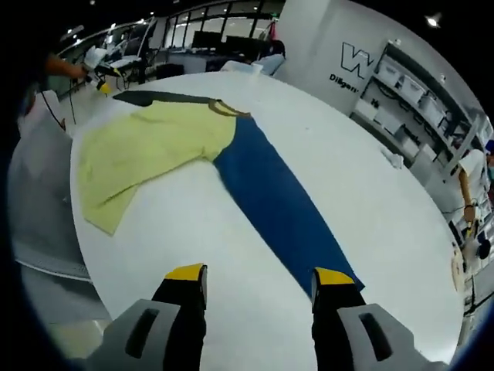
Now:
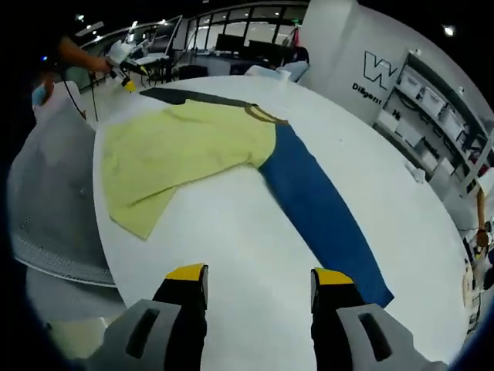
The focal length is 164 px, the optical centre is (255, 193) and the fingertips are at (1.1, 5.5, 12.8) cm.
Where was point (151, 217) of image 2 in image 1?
[117, 214]
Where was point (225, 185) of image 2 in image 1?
[180, 180]
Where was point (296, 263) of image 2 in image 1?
[261, 256]
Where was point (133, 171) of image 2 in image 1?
[103, 174]
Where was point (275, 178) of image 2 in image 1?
[228, 170]
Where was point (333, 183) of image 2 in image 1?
[292, 172]
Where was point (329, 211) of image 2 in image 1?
[286, 200]
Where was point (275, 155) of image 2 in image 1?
[231, 148]
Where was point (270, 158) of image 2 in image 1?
[225, 151]
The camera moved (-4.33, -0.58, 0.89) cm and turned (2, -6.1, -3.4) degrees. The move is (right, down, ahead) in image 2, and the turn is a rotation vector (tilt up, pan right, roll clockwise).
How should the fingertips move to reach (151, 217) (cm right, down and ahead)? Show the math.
In image 1: (117, 214)
Lens distortion: too large to triangulate
Depth ≈ 17.2 cm
Right of the camera ≈ -12.9 cm
Down from the camera ≈ 3.0 cm
Offset = (right, down, depth) − fingertips = (-12.9, 3.0, 17.2) − (1.1, 5.5, 12.8) = (-14.0, -2.5, 4.4) cm
Between the fingers? no
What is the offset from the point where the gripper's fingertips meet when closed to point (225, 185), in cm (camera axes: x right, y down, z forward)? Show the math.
In image 1: (180, 180)
Lens distortion: too large to triangulate
Depth ≈ 23.2 cm
Right of the camera ≈ -4.4 cm
Down from the camera ≈ -1.1 cm
Offset = (right, down, depth) − fingertips = (-4.4, -1.1, 23.2) − (1.1, 5.5, 12.8) = (-5.5, -6.6, 10.4) cm
Between the fingers? no
